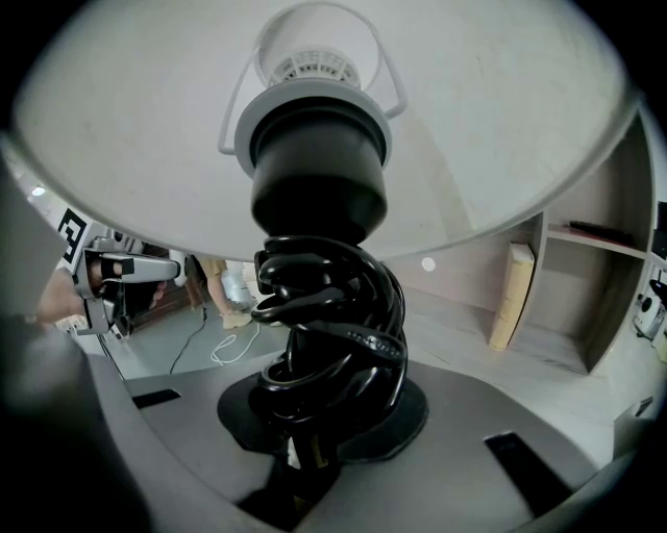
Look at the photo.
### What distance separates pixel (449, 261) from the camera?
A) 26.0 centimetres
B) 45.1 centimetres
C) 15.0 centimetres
B) 45.1 centimetres

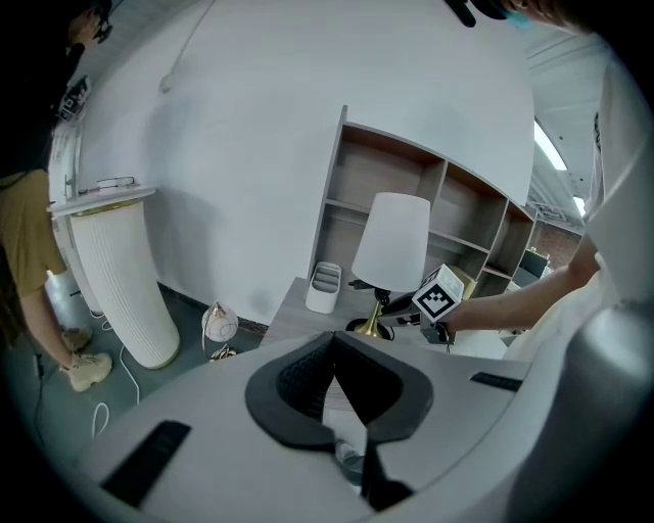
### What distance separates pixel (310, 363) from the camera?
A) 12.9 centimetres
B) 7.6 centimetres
B) 7.6 centimetres

